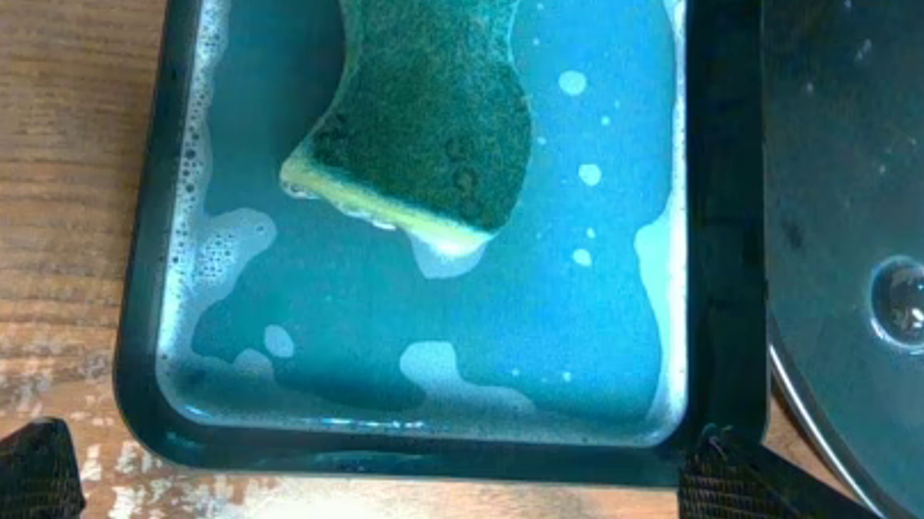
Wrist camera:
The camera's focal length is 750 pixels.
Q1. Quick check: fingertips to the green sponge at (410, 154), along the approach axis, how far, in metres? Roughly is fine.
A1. 0.13 m or so.

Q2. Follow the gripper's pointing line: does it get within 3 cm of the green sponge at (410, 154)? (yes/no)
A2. yes

